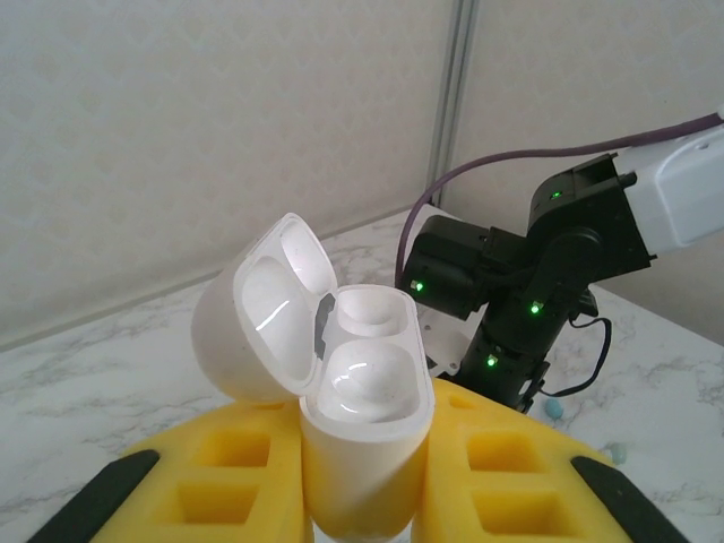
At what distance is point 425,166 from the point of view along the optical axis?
0.949 m

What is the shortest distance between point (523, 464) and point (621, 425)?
20.22 inches

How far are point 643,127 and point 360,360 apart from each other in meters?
0.753

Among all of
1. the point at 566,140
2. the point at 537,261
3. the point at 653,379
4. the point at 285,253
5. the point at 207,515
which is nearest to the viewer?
the point at 207,515

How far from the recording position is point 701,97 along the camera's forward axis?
59.4cm

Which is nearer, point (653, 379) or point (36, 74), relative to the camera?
point (36, 74)

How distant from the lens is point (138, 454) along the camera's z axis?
0.204 feet

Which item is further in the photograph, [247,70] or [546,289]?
[247,70]

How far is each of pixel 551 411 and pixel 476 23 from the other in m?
0.682

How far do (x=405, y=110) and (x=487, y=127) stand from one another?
16.6cm

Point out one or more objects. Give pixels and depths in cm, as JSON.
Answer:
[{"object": "open white plastic charging case", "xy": [341, 352], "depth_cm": 8.0}]

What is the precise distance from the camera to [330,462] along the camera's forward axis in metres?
0.064

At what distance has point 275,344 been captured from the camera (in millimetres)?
66

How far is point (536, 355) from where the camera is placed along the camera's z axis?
1.092 feet

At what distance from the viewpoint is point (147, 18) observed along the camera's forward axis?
0.485 meters

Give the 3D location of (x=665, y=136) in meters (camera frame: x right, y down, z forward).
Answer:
(0.182, -0.080, 0.259)

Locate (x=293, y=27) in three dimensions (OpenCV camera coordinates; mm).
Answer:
(-91, -334, 602)

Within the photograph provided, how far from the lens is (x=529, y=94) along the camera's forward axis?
30.28 inches
